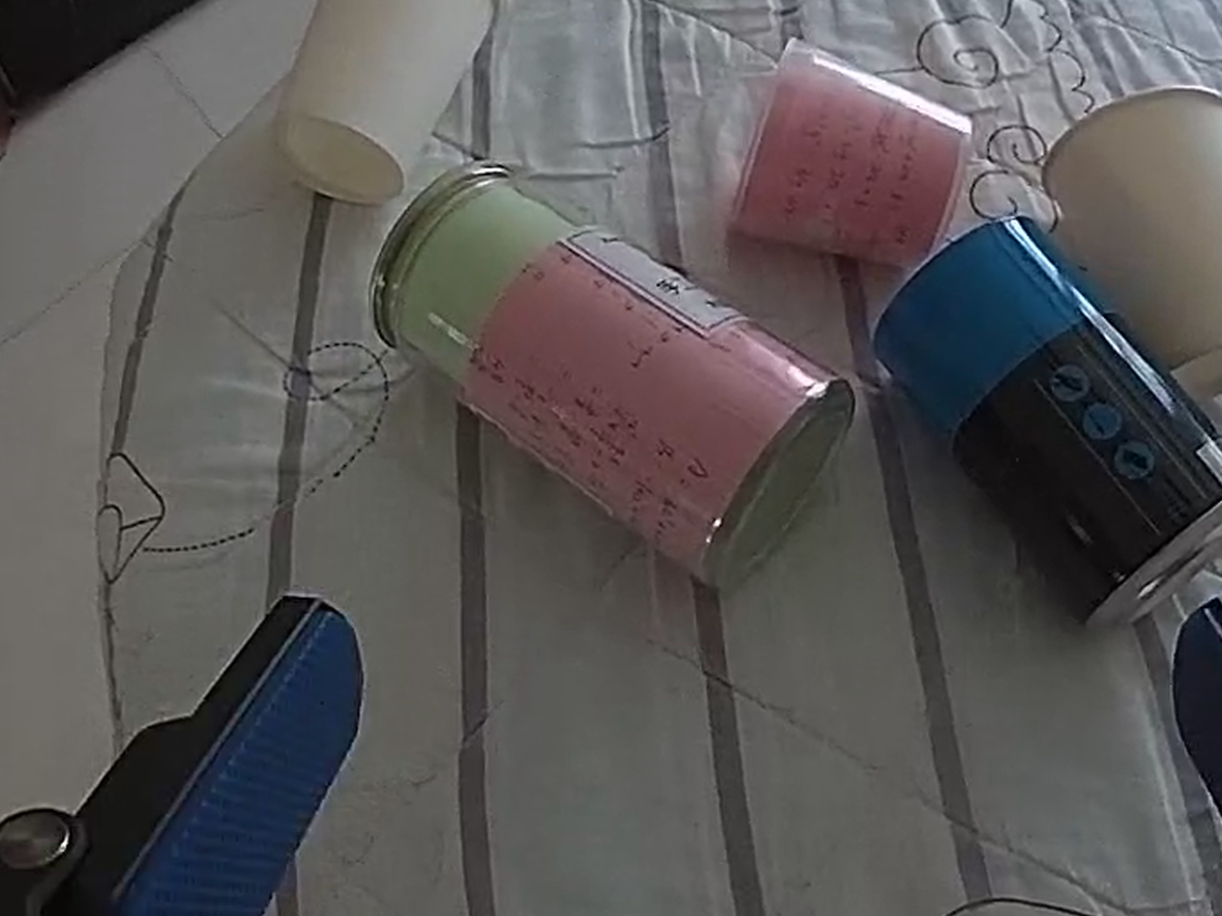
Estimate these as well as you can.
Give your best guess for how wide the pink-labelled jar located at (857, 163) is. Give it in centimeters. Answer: 7 cm wide.
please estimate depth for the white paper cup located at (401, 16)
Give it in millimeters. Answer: Its depth is about 369 mm.
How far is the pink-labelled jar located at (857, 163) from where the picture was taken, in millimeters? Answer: Depth: 341 mm.
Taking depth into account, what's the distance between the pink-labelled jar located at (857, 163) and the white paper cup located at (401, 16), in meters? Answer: About 0.17 m, straight-line.
